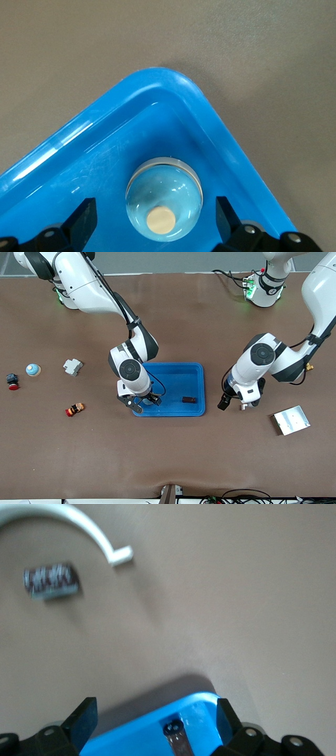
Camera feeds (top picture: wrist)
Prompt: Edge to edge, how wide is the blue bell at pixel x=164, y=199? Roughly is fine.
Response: About 6 centimetres.

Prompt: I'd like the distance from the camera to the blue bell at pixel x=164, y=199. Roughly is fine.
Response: About 14 centimetres.

